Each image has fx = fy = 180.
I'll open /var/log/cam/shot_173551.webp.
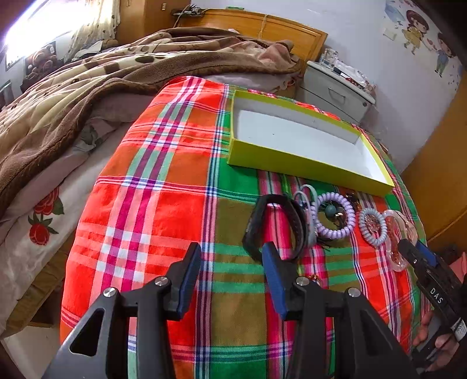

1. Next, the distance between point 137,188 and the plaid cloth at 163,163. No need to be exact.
0.04 m
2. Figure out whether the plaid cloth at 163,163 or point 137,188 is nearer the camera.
point 137,188
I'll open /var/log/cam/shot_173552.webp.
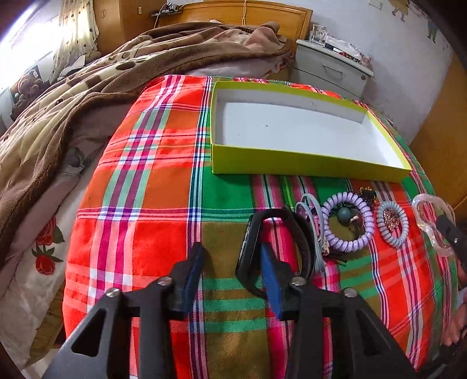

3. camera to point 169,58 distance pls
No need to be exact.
0.35 m
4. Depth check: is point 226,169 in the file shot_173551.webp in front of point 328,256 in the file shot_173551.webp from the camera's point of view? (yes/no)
no
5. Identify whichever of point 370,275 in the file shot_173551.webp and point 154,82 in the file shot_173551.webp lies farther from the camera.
point 154,82 in the file shot_173551.webp
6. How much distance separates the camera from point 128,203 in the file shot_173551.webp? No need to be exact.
0.14 m
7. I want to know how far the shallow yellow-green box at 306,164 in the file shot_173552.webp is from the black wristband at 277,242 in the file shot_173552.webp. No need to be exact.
0.08 m
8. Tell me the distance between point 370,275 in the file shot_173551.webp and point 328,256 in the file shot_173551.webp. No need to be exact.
0.07 m
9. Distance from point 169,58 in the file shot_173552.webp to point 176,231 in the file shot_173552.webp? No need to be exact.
0.48 m
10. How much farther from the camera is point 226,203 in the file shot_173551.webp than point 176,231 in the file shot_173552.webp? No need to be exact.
0.03 m
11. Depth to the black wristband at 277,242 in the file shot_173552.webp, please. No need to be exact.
0.13 m
